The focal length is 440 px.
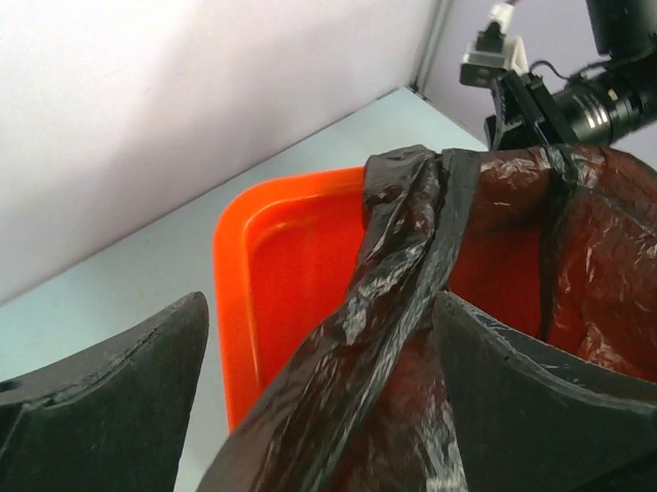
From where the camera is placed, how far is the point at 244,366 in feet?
0.718

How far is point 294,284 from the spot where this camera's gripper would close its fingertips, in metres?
0.156

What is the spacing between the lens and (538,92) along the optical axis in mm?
338

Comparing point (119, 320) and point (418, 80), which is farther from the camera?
point (418, 80)

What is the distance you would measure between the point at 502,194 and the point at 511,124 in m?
0.069

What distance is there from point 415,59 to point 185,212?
1.915 ft

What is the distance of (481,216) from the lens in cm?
32.7

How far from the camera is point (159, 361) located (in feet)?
0.340

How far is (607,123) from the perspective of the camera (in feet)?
1.108

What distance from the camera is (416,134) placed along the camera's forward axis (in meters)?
0.880

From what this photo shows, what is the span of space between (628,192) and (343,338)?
23.6cm

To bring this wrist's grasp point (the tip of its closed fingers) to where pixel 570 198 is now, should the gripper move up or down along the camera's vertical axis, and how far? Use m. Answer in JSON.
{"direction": "up", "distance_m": 0.052}

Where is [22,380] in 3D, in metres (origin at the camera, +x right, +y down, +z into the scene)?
(-0.055, 0.024, 0.078)

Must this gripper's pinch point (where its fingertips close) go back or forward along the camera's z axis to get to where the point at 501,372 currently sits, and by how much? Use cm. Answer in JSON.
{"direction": "back", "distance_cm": 5.7}

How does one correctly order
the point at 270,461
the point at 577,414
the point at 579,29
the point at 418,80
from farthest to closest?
1. the point at 418,80
2. the point at 579,29
3. the point at 270,461
4. the point at 577,414

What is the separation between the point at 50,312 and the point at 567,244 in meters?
0.636

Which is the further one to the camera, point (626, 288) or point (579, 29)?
point (579, 29)

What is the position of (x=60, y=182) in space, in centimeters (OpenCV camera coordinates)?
(-33.6, -7.9, 54.5)

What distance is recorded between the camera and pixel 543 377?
77 mm

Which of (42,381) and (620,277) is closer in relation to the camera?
(42,381)

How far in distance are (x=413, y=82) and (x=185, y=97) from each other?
579 millimetres

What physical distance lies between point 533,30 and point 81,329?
0.868 m

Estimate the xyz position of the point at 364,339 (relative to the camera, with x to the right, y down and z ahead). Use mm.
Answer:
(15, 38, 180)

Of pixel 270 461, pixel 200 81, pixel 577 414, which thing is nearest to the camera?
pixel 577 414

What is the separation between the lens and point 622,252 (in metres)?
0.287

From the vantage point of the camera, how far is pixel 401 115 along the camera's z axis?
2.979 ft

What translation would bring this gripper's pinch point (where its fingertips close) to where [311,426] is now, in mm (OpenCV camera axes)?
(-3, 46, 8)
